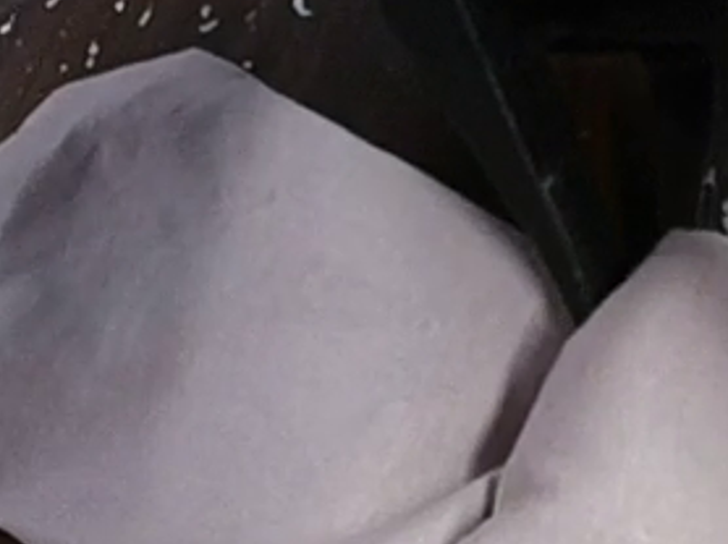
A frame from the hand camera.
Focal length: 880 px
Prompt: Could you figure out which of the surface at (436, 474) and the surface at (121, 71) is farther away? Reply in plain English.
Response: Probably the surface at (121, 71).

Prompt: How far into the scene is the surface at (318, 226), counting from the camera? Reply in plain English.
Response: 143 millimetres, roughly.

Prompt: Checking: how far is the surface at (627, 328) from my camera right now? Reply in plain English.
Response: Maybe 106 millimetres.

